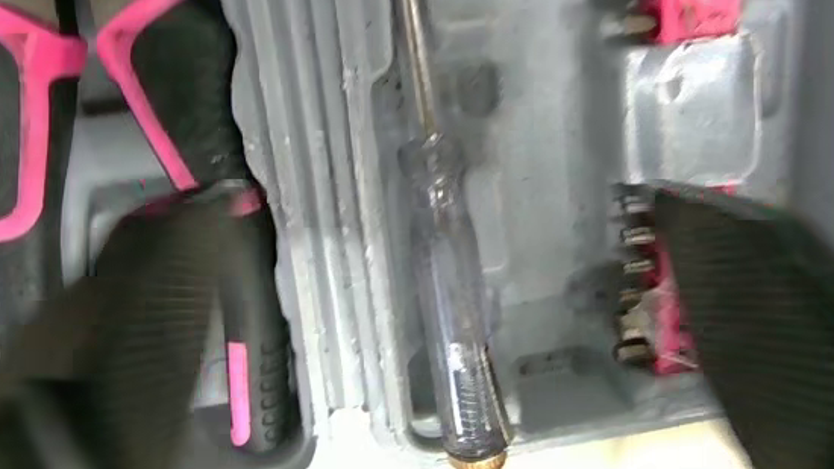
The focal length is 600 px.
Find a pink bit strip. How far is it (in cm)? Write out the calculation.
Pixel: (49, 56)
Edges: (25, 17), (37, 217)
Span in the image = sqrt((37 - 25)^2 + (217 - 17)^2) = 200 px
Real span ≈ 3.7 cm
Distance from the camera = focal length * real span / span in the image = 600 * 3.7 / 200 = 11.1 cm
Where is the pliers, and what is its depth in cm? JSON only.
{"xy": [9, 67], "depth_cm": 10.2}
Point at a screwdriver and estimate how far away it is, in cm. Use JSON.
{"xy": [446, 267], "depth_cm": 12.4}
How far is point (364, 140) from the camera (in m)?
0.117
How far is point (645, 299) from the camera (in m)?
0.138
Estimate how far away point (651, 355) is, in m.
0.141
